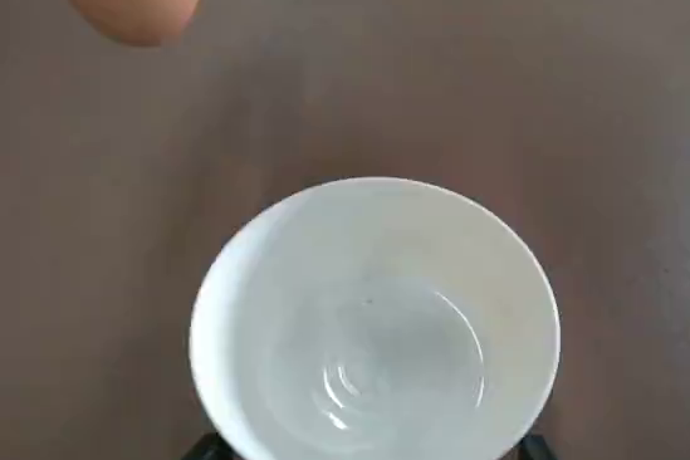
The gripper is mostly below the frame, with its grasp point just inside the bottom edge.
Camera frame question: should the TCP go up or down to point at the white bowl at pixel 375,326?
Up
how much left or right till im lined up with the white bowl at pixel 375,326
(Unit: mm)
3 millimetres left
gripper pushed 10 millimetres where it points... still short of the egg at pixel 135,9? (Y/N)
Y
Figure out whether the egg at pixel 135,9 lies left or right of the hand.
Left
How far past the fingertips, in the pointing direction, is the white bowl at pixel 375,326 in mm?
27 millimetres
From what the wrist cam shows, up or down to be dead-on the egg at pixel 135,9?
Up
